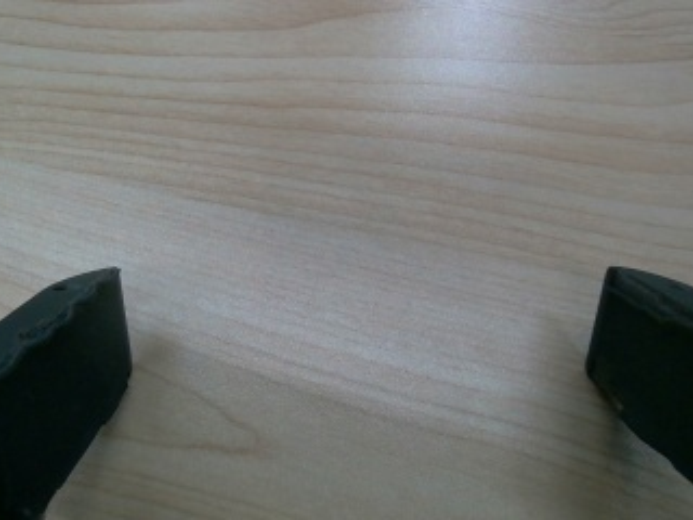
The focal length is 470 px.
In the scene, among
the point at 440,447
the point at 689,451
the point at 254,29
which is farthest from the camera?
the point at 254,29

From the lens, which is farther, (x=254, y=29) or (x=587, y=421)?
(x=254, y=29)

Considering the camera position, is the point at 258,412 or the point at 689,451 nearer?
the point at 689,451

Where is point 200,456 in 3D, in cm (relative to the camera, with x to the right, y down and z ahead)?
(-2.8, 3.8, 8.9)

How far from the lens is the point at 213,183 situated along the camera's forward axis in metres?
0.115

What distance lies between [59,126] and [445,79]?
106mm

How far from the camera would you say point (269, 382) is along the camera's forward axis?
0.313 feet

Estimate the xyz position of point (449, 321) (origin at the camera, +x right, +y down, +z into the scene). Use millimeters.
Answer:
(22, 13, 103)

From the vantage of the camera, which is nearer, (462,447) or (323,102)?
(462,447)

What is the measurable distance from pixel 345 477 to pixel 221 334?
0.038 metres

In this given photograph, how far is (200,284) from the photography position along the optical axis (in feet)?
0.340

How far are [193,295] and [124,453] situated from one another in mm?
34

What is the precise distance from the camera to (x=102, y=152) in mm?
118

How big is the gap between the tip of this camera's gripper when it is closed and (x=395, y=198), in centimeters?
2.4

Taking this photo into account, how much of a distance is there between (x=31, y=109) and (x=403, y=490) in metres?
0.132

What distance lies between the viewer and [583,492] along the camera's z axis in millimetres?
89

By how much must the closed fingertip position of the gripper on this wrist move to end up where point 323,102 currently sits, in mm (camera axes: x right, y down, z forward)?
(-9, -49, 16)

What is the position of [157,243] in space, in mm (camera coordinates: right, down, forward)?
(-44, -4, 107)

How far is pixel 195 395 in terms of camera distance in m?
0.093

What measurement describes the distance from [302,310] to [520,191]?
0.202 ft

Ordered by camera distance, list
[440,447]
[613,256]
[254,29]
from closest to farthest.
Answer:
[440,447] → [613,256] → [254,29]

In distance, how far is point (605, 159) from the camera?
4.89 inches

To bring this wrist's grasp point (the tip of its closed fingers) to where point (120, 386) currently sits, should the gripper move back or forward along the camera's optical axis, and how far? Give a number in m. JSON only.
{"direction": "back", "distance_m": 0.023}

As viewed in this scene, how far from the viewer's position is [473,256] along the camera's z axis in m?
0.110

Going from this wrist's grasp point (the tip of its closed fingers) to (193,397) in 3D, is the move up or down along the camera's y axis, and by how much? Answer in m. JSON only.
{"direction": "down", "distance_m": 0.021}

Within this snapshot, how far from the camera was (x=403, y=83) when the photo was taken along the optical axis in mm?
133
